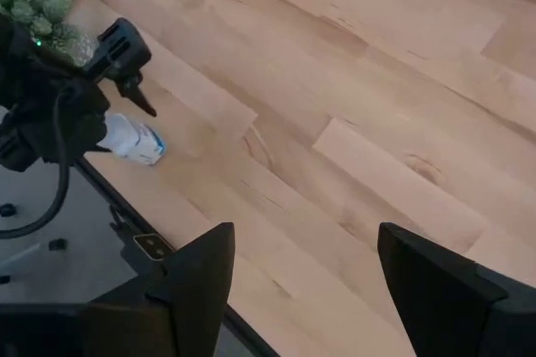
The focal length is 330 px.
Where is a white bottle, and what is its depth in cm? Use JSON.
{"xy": [132, 140], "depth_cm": 37.3}
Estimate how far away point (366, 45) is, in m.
0.373
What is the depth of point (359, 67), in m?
0.371
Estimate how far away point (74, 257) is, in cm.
145.4
